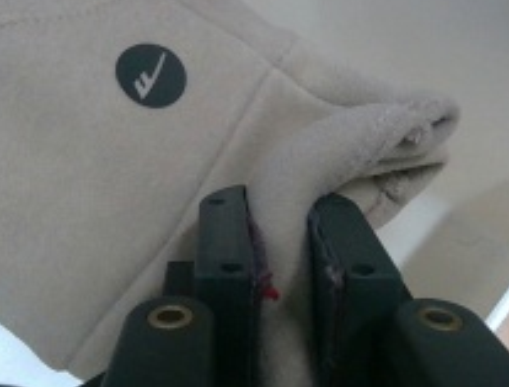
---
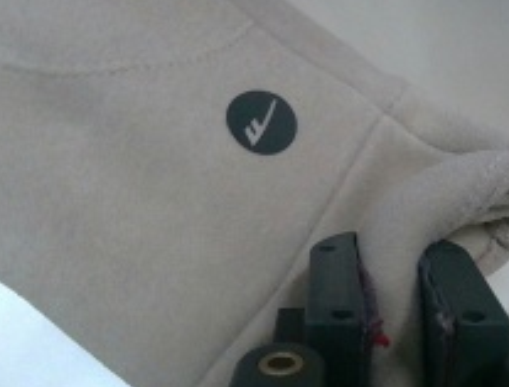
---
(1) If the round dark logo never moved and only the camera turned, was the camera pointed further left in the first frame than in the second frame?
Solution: No.
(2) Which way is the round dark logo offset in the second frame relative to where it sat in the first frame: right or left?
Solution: Right.
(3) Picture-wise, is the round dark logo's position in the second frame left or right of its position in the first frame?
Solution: Right.
